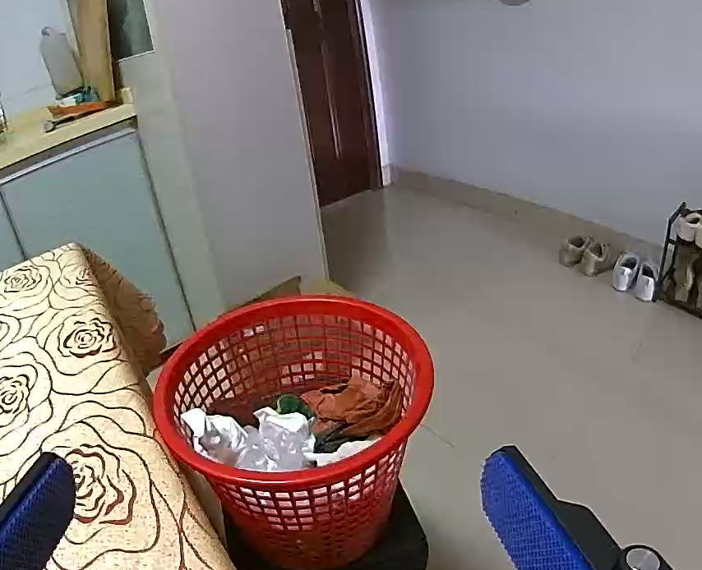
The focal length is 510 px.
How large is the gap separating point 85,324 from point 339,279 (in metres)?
1.39

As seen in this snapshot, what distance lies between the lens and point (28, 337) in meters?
0.42

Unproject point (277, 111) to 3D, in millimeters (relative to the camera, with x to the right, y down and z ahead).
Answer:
(-160, -403, 1114)

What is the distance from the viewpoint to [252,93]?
3.465 feet

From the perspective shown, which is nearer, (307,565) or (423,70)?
(307,565)

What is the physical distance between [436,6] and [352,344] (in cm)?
197.9

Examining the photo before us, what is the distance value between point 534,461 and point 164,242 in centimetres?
109.2

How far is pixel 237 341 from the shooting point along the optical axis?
433 millimetres

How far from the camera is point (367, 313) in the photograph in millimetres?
423

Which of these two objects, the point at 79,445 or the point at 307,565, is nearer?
the point at 79,445

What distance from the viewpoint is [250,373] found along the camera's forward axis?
0.45m

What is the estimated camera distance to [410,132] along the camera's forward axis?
2.41m

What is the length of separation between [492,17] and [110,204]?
5.197 feet

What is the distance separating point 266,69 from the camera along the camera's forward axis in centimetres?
105.7

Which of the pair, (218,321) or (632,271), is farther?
(632,271)

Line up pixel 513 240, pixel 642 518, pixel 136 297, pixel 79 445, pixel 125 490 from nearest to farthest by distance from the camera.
1. pixel 125 490
2. pixel 79 445
3. pixel 136 297
4. pixel 642 518
5. pixel 513 240

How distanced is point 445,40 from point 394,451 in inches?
81.68

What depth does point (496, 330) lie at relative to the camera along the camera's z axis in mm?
1472

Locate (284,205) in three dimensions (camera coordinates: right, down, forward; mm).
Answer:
(-158, -194, 1217)

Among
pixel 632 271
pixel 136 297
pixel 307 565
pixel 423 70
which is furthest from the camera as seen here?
pixel 423 70

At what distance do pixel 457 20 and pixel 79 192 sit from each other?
5.362 ft

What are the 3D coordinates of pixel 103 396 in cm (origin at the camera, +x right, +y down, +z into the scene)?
(-18.5, 8.4, 34.4)

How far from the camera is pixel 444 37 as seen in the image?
6.516ft
